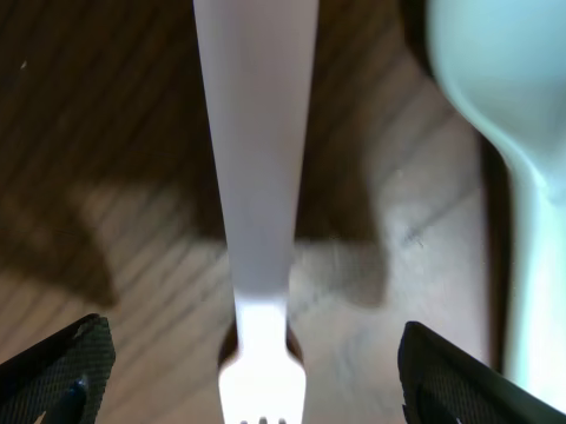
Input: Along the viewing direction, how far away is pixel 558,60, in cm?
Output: 7.6 cm
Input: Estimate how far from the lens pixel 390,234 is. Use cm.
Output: 9.8 cm
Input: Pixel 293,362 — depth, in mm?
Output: 107 mm
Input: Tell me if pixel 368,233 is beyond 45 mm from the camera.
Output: yes
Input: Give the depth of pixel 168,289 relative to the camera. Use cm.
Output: 10.0 cm
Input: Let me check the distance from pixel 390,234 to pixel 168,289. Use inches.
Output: 2.3 in
